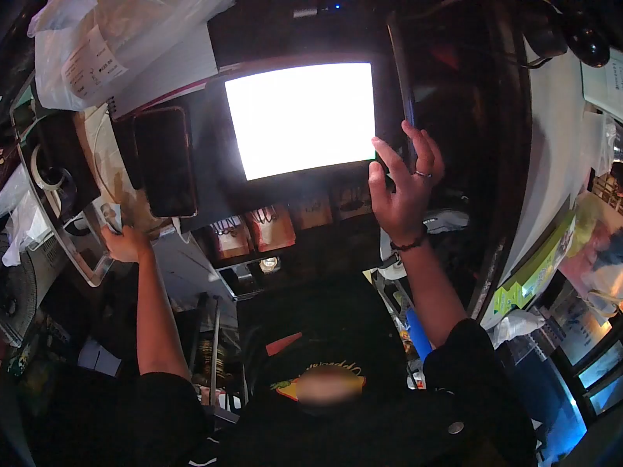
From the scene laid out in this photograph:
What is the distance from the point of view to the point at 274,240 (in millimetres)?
409

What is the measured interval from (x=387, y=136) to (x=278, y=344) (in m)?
0.36

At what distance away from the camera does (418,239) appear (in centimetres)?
29.8

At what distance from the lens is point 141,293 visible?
319 mm

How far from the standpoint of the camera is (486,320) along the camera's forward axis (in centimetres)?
38.4

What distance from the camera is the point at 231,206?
309 millimetres

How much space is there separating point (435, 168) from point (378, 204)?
8.2 centimetres

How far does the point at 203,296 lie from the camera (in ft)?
4.45

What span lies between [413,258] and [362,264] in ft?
0.52

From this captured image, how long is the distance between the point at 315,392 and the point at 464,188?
0.59 metres

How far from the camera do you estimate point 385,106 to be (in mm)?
247

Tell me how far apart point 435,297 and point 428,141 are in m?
0.21

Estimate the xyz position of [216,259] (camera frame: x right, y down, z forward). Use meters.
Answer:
(-0.177, 0.049, 0.420)

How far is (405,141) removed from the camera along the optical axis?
0.27 m

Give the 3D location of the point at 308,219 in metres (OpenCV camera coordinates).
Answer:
(-0.006, -0.024, 0.417)

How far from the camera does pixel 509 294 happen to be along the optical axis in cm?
30.0

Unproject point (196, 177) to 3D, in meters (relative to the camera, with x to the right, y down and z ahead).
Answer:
(-0.146, -0.071, 0.272)

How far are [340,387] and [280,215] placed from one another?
28.5 centimetres
